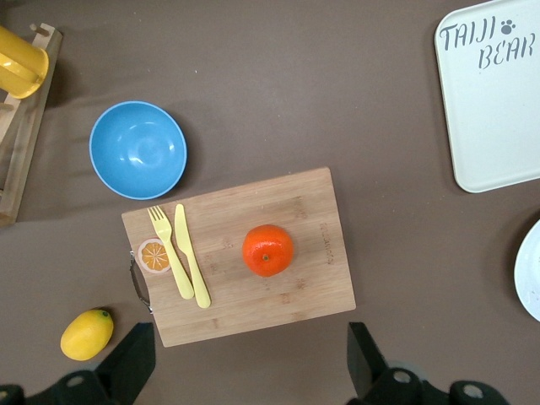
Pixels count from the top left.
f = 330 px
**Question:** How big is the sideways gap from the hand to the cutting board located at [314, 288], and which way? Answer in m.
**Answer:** 0.077 metres to the right

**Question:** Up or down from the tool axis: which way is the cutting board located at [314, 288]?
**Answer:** down

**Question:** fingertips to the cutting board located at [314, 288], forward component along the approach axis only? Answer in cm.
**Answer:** 35.5 centimetres

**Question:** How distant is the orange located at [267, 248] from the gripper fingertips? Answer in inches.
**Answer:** 11.4 inches

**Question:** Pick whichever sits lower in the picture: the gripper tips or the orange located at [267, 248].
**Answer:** the gripper tips

